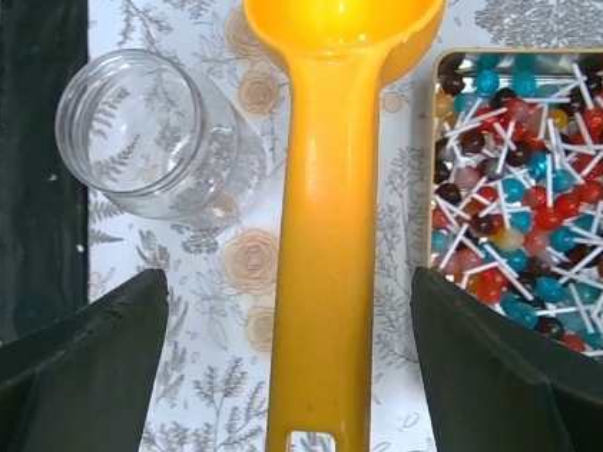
Check whether the distance from the camera to the surface at (3, 162) exceeds 50 cm.
Answer:
no
How far back from the lens is the surface at (79, 52)?
Answer:
~37.2 cm
In terms of distance from the camera, does the surface at (539, 336) exceed the surface at (242, 364)?
Answer:
no
Which lies at the greater depth: the surface at (195, 396) or the surface at (227, 180)?
Answer:
the surface at (195, 396)
How far apart are the surface at (227, 180) and the surface at (539, 336) in real space, point to point?
Answer:
~18.4 cm
How far off is the surface at (79, 52) from the surface at (195, 396)?
Answer:
~23.8 cm
Please report the distance between the lens and the surface at (234, 245).
Answer:
~34.8 cm
